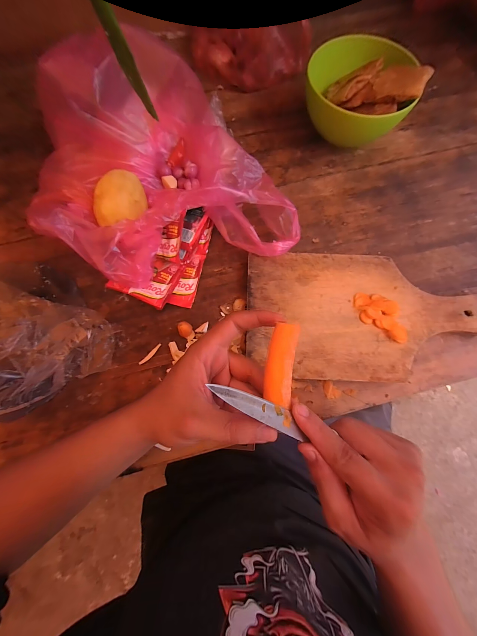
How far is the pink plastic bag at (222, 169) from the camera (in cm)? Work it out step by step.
Endpoints: (27, 214), (298, 215)
True size ≈ 33.5 cm
Apparent size = √((298 - 27)² + (215 - 214)²) = 271 px
Focal length ≈ 240 px
Depth = focal length × true size / apparent size = 240 × 33.5 / 271 = 29.7 cm
